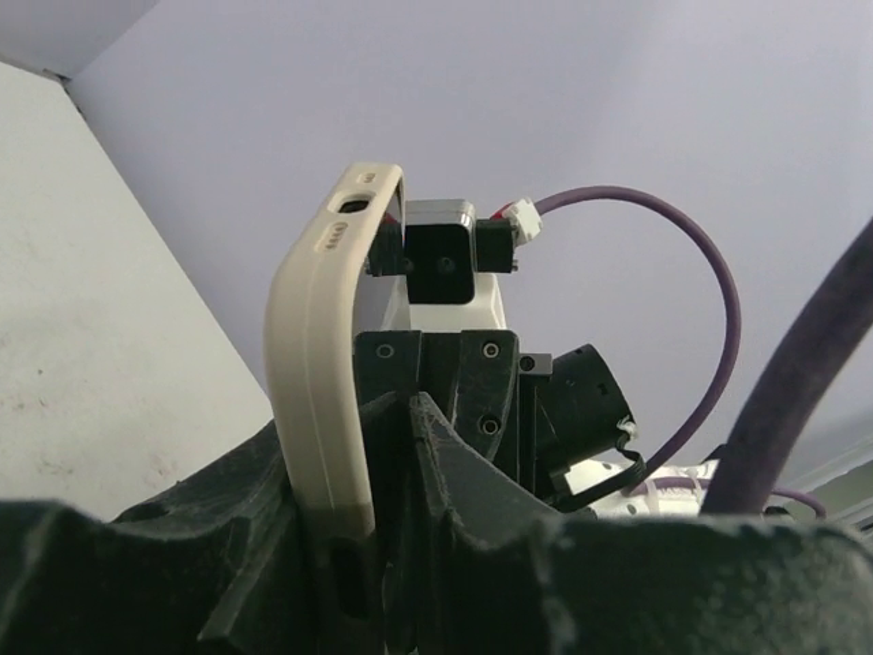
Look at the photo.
What's the distance between the gripper's fingertips and the phone? In meters, please. Answer in JSON.

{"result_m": 0.072}

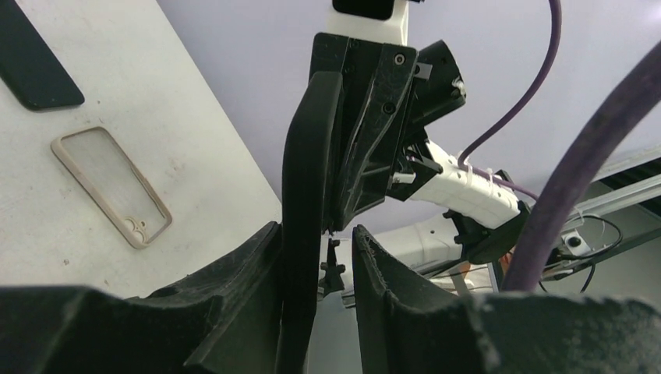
What's the distance between the gripper's fingertips and the phone located at (x=37, y=79)? In meters, please. Answer in JSON.

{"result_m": 0.395}

